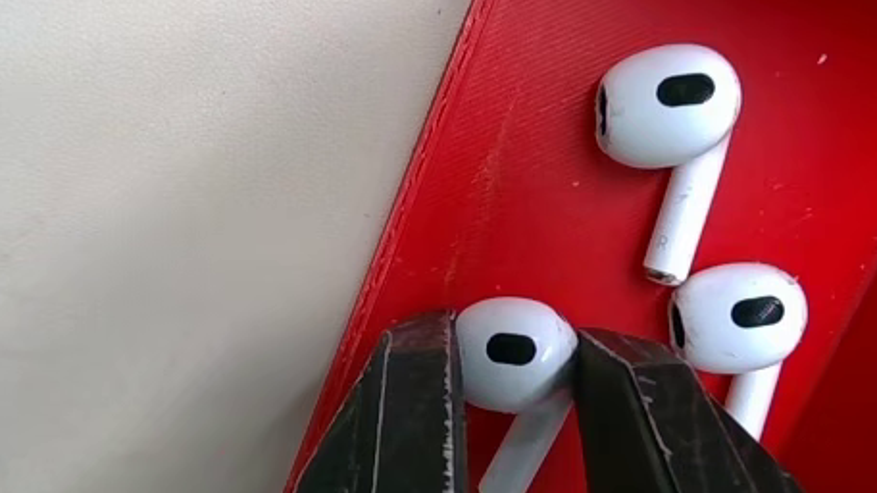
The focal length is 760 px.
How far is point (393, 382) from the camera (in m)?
0.077
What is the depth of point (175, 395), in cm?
10.4
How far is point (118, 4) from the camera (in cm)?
9.3
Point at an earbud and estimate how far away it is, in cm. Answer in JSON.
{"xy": [670, 99], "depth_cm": 9.1}
